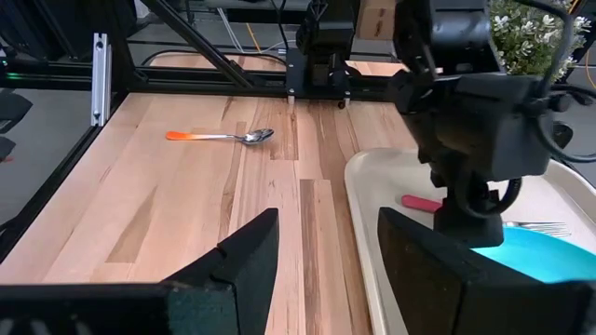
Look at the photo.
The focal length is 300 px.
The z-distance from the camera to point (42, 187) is 14.9 in.
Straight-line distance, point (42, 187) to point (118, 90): 9.4 in.
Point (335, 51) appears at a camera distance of 20.9 in.
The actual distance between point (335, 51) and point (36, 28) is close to 98.6 in.
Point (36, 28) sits 79.7 in from the camera.
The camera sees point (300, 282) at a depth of 12.4 in.
